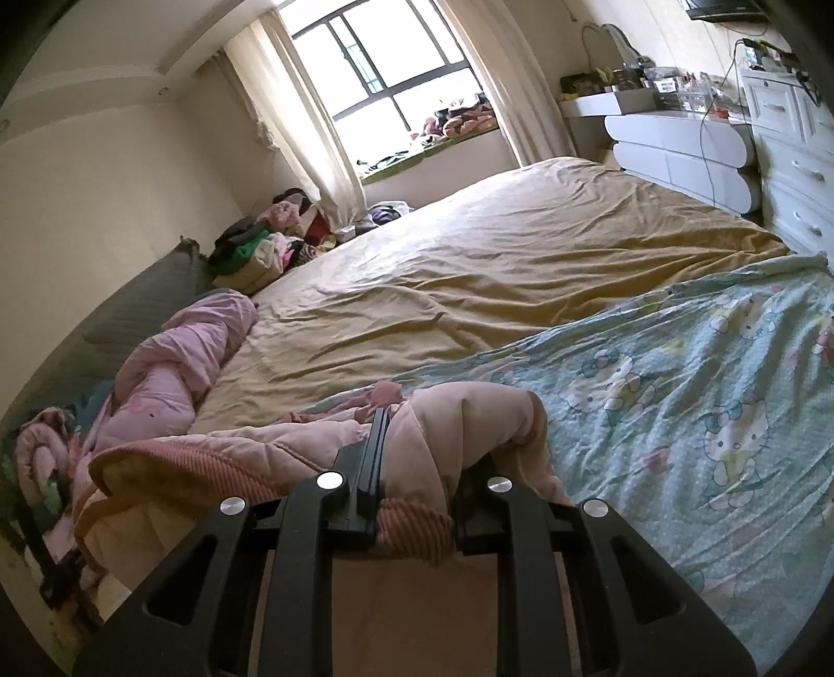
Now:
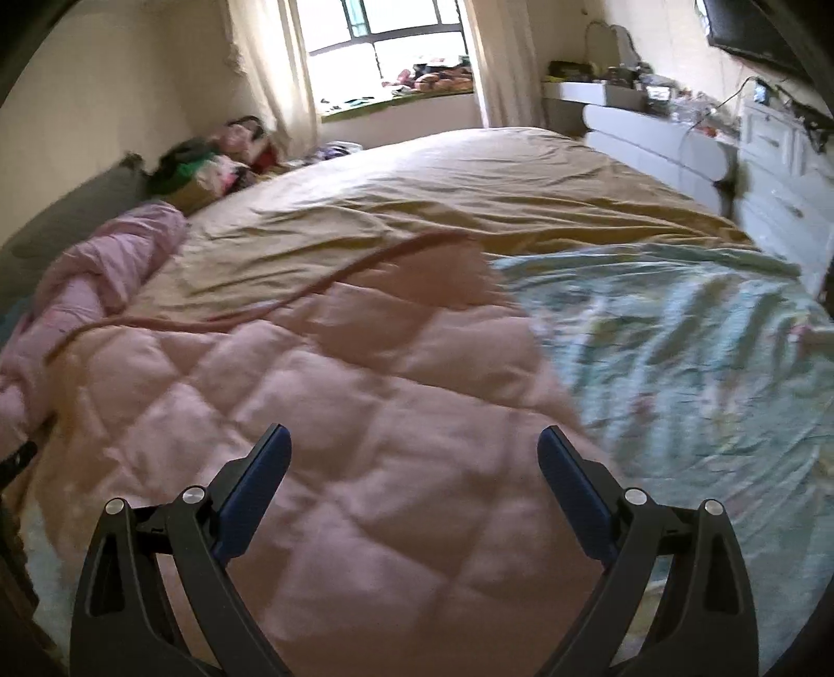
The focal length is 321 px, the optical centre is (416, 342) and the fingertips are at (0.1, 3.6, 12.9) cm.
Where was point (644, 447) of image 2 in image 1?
[656, 495]
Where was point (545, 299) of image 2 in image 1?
[579, 367]
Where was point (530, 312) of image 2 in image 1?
[566, 383]
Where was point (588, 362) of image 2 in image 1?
[613, 424]
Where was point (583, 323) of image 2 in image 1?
[611, 387]
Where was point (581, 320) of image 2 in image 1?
[610, 383]
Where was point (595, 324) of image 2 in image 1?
[620, 387]
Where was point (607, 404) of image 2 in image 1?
[626, 461]
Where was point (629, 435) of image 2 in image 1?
[643, 486]
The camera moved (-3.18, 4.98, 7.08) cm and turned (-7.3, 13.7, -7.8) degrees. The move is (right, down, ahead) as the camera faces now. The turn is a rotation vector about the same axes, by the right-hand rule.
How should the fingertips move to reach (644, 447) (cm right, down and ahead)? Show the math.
Same point in image 1: (656, 495)
Lens distortion: too large to triangulate
Depth ≈ 18.2 cm
Right of the camera ≈ 16.8 cm
Down from the camera ≈ 7.8 cm
Offset = (right, down, depth) − fingertips = (16.8, 7.8, 18.2) − (0.1, 3.6, 12.9) = (16.7, 4.2, 5.3) cm
Would the fingertips close on that exact spot? no
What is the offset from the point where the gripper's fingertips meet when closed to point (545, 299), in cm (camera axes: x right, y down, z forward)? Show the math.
Same point in image 1: (579, 367)
Lens distortion: too large to triangulate
Depth ≈ 31.5 cm
Right of the camera ≈ 13.6 cm
Down from the camera ≈ -4.5 cm
Offset = (right, down, depth) − fingertips = (13.6, -4.5, 31.5) − (0.1, 3.6, 12.9) = (13.5, -8.1, 18.6) cm
Would the fingertips close on that exact spot? no
